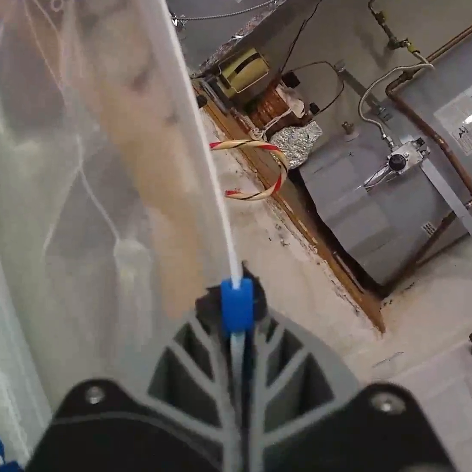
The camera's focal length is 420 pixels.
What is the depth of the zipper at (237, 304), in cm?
11.1
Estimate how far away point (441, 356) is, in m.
1.249
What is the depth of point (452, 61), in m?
1.434
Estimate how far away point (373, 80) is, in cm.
183.3
